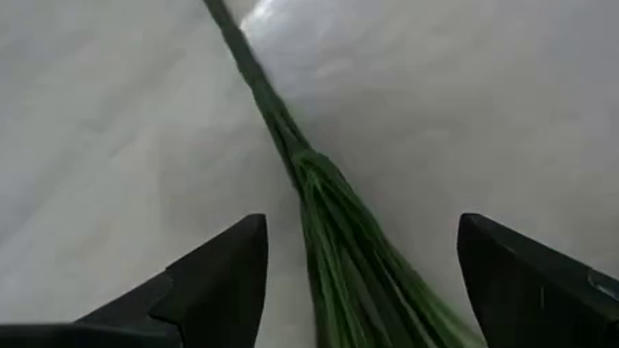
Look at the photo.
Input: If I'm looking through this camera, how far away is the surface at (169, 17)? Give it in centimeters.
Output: ~13.2 cm
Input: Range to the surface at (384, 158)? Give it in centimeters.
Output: ~14.3 cm
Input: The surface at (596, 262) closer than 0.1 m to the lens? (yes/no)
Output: no
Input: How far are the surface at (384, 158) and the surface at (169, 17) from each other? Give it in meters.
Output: ~0.079 m
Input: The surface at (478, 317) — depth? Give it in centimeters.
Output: ~9.6 cm
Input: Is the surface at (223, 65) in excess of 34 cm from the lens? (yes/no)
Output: no
